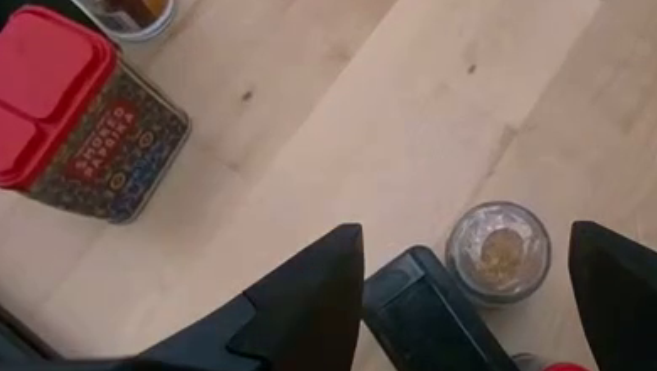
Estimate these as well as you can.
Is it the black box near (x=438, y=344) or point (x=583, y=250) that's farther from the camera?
Comparing how far the black box near (x=438, y=344) and point (x=583, y=250) are from the camera, the farther is the black box near (x=438, y=344).
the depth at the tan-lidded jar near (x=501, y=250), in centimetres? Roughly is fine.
Along the camera's viewing axis, the tan-lidded jar near (x=501, y=250) is 20 centimetres out.
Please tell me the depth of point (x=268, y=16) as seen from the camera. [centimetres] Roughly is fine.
The camera sees point (x=268, y=16) at a depth of 30 centimetres.
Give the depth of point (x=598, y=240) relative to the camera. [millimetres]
The range from the camera to point (x=598, y=240) is 88 millimetres.
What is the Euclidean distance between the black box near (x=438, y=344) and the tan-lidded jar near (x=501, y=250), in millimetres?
The estimated distance from the tan-lidded jar near (x=501, y=250) to the black box near (x=438, y=344) is 49 millimetres.
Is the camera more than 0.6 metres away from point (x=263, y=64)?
No.
